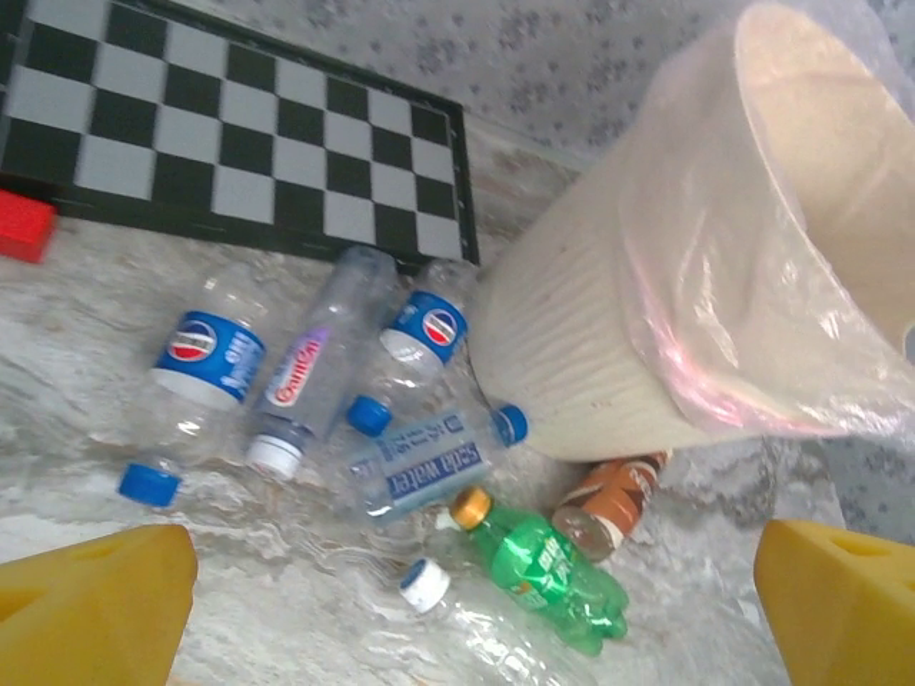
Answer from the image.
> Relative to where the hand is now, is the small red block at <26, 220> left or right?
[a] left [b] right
[a] left
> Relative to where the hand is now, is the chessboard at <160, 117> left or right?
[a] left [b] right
[a] left
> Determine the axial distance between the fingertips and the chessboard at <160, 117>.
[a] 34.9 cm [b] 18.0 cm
[a] 34.9 cm
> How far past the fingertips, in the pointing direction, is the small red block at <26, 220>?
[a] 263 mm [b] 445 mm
[a] 263 mm
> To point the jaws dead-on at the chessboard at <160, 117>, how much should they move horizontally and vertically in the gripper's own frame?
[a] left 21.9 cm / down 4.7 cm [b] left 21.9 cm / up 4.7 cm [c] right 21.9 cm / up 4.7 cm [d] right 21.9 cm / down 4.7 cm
[b] left 21.9 cm / up 4.7 cm
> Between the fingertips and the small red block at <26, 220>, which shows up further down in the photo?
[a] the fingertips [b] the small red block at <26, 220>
[a] the fingertips
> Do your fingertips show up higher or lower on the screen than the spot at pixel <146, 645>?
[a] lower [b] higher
[b] higher
